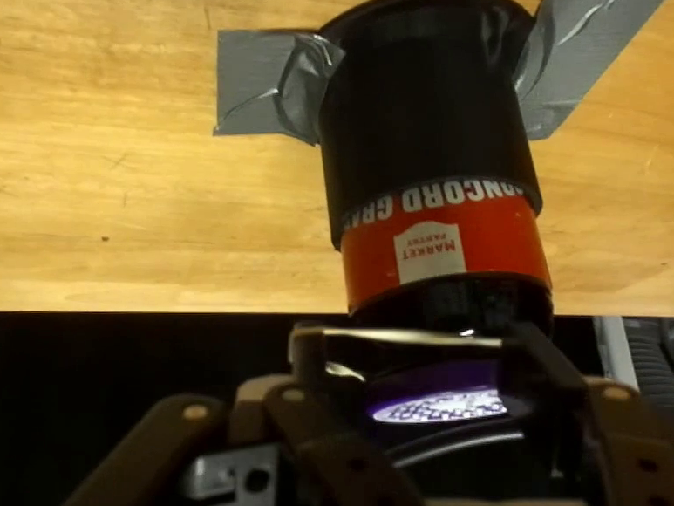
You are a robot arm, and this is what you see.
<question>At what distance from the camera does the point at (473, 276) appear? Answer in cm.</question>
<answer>around 20.3 cm</answer>
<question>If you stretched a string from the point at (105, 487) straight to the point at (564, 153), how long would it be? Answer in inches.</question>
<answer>around 12.1 in</answer>
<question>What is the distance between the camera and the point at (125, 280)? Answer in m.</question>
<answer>around 0.437 m</answer>
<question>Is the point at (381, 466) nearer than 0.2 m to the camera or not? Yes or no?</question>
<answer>yes</answer>
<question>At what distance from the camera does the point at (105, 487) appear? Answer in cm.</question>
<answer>around 9.4 cm</answer>
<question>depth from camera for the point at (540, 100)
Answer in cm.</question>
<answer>around 29.4 cm</answer>
